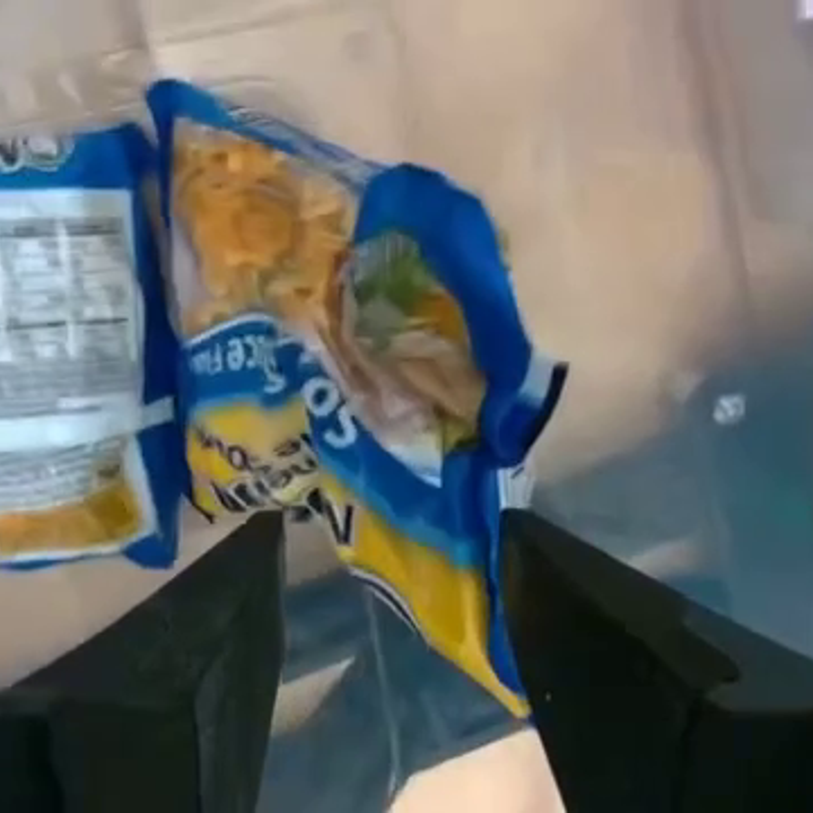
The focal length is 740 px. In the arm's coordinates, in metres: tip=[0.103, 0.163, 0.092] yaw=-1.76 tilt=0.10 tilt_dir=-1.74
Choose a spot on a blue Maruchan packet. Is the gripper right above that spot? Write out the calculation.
Blue Maruchan packet: at (369, 385)
Where the gripper would land: (384, 488)
Error right in the picture ~ -0.002 m
Error up in the picture ~ 0.015 m
Picture right, in the arm's axes = (cos(yaw), sin(yaw)) = (cos(-1.76), sin(-1.76)) = (-0.188, -0.982)
Picture up, in the arm's axes = (-sin(yaw), cos(yaw)) = (0.982, -0.188)
Move = error right * picture right + error up * picture up = -0.002 * (-0.188, -0.982) + 0.015 * (0.982, -0.188) = (0.015, -0.001) m
Goal = tip + move = (0.103, 0.163) + (0.015, -0.001) = (0.118, 0.162) m
Length of the move = sqrt(0.015**2 + (-0.001)**2) = 0.015 m
Lined up (within 0.02 m)? 0.015 < 0.02, so yes
